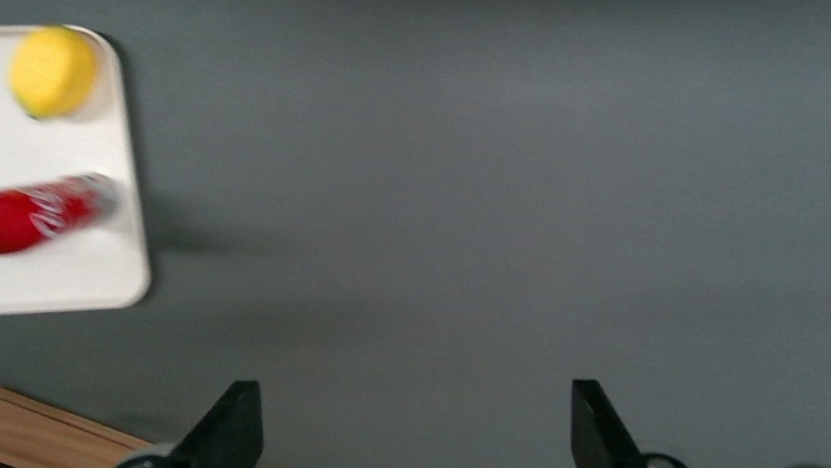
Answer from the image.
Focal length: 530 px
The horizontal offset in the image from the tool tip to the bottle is 30cm to the left.
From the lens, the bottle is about 40cm away.
